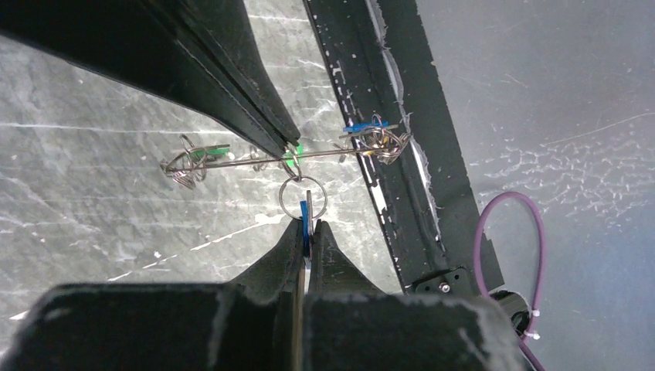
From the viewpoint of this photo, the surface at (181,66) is 7.3 centimetres away.
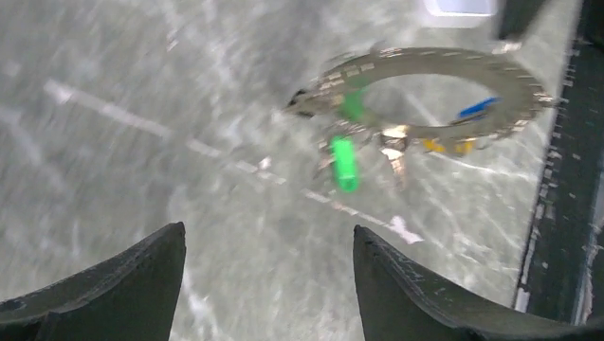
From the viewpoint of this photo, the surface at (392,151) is 36.2 centimetres away.
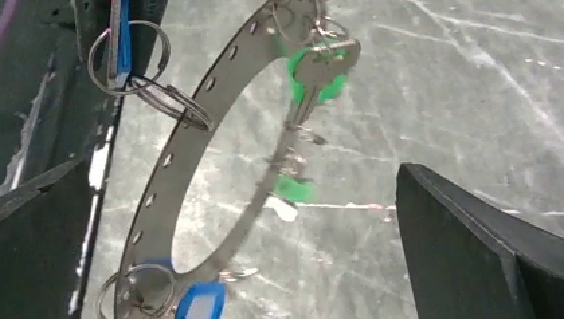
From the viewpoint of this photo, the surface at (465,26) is 42.6 centimetres away.
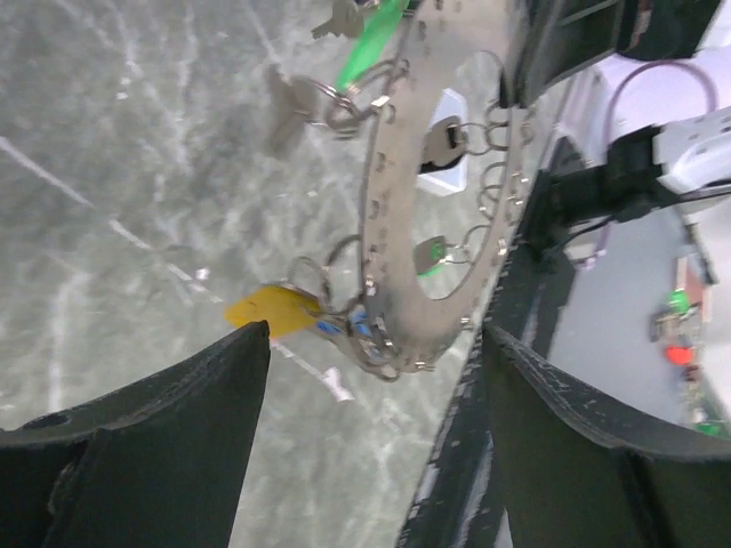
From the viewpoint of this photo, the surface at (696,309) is 84.5 centimetres away.
